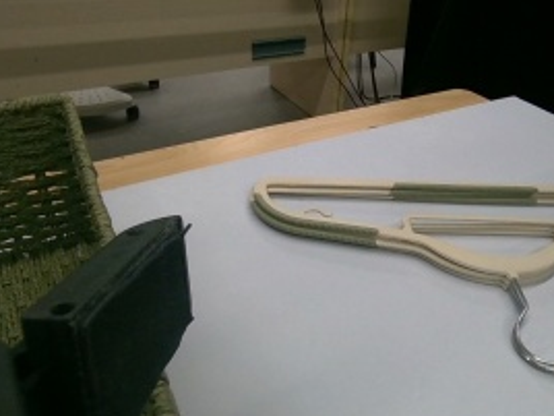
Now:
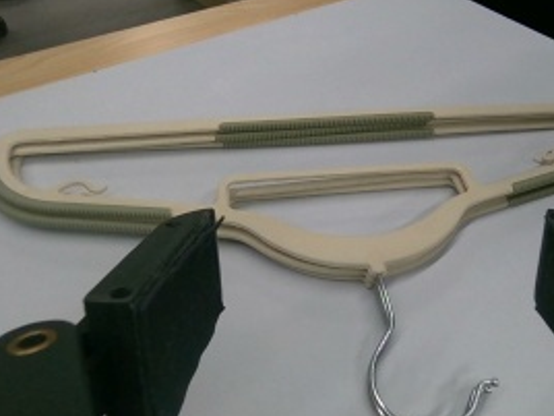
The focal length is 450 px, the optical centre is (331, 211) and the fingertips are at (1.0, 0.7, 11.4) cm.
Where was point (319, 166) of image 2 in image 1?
[461, 215]
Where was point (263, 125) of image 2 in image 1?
[422, 186]
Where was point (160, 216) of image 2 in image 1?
[371, 232]
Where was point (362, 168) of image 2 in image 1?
[492, 218]
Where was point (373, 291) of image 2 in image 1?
[508, 292]
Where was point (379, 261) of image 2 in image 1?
[514, 271]
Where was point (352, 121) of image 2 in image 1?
[481, 188]
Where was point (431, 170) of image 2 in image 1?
[540, 223]
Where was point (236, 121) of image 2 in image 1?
[405, 182]
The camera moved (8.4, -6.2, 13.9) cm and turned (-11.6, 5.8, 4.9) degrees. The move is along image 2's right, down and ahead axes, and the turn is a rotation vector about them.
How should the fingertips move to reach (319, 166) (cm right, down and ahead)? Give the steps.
Match in image 1: (461, 215)
Lens distortion: small
With the camera's turn undone = (461, 215) rotated by (11.6, -5.8, -4.9) degrees = (411, 115)
Shift in x = 411 - 319 = 92 px
Pixels from centre = 411 - 331 = 80 px
Depth = (focal length * move right - pixels from centre * move ahead) / shift = (450 * 8.4 - 80 * 13.9) / 92 = (3780 - 1112) / 92 = 2668 / 92 = 29.0 cm
Right of the camera = (x - centre x) * depth / focal length = (319 - 331) * 29.0 / 450 = -0.8 cm
Down from the camera = (y - centre y) * depth / focal length = (166 - 211) * 29.0 / 450 = -2.9 cm
Offset = (right, down, depth) - fingertips = (-0.8, -2.9, 29.0) - (1.0, 0.7, 11.4) = (-1.8, -3.6, 17.6) cm
Between the fingers? no
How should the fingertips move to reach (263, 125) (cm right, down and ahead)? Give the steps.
Match in image 1: (422, 186)
Lens distortion: small
With the camera's turn undone = (422, 186) rotated by (11.6, -5.8, -4.9) degrees = (371, 87)
Shift in x = 371 - 263 = 108 px
Pixels from centre = 371 - 331 = 40 px
Depth = (focal length * move right - pixels from centre * move ahead) / shift = (450 * 8.4 - 40 * 13.9) / 108 = (3780 - 556) / 108 = 3224 / 108 = 29.9 cm
Right of the camera = (x - centre x) * depth / focal length = (263 - 331) * 29.9 / 450 = -4.5 cm
Down from the camera = (y - centre y) * depth / focal length = (125 - 211) * 29.9 / 450 = -5.7 cm
Offset = (right, down, depth) - fingertips = (-4.5, -5.7, 29.9) - (1.0, 0.7, 11.4) = (-5.5, -6.4, 18.5) cm
Between the fingers? no
